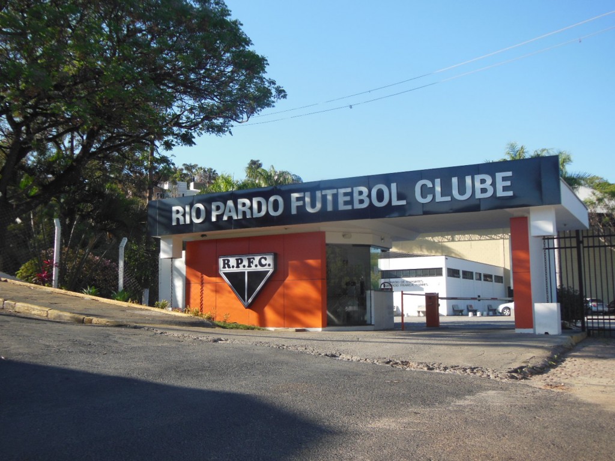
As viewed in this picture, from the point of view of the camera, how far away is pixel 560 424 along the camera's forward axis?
555 cm

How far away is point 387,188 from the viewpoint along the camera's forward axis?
49.1 feet

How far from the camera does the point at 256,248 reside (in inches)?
691

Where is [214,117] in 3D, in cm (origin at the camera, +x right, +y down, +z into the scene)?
(-343, -416, 2075)

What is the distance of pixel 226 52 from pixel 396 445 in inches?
674

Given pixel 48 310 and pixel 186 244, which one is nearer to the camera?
pixel 48 310

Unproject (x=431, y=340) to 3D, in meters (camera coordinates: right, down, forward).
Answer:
(2.82, 2.49, 12.81)

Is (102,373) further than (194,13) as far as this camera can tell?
No

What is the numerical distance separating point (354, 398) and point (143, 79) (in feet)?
43.8

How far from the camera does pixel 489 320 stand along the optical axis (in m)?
29.8

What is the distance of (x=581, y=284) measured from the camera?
48.9 feet

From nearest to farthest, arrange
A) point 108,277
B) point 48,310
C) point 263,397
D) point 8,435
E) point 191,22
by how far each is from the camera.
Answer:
point 8,435 → point 263,397 → point 48,310 → point 191,22 → point 108,277

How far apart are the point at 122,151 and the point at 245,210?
799cm

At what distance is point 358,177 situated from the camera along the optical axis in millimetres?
15375

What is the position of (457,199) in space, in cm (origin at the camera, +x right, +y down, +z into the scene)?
(378, -78, 1417)

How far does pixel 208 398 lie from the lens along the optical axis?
607cm

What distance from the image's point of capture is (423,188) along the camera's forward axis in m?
14.5

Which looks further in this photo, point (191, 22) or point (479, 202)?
point (191, 22)

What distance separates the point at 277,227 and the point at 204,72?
6.86 metres

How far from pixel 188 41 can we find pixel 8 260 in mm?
9850

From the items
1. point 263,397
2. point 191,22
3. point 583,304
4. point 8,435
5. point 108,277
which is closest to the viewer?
point 8,435

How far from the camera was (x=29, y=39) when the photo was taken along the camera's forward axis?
1477 centimetres

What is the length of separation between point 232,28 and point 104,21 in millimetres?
4348
